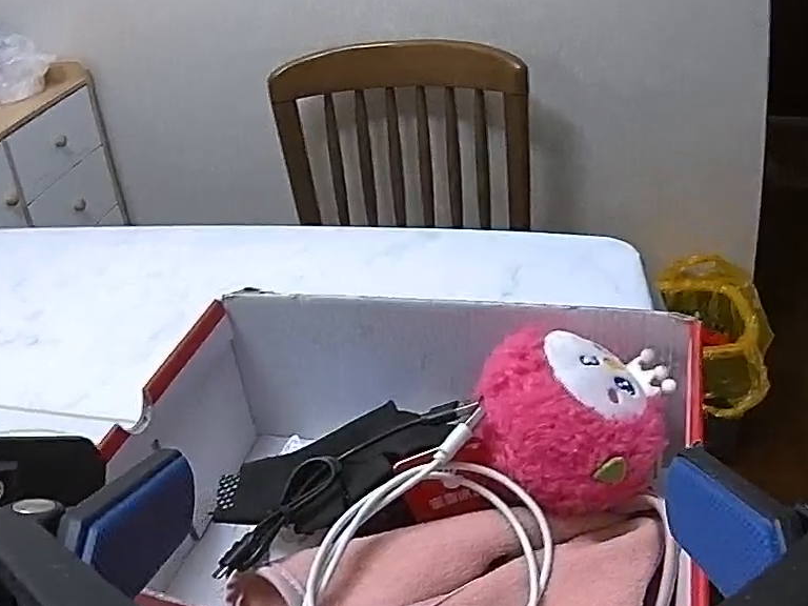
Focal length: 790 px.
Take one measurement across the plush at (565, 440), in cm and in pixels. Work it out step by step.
Real size ≈ 8.4 cm
Edge pixels: (549, 511), (589, 340)
Size in pixels = √((589 − 549)² + (511 − 340)²) = 176 px
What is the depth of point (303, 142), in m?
1.344
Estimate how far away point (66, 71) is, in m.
1.415
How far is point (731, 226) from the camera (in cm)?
141.5
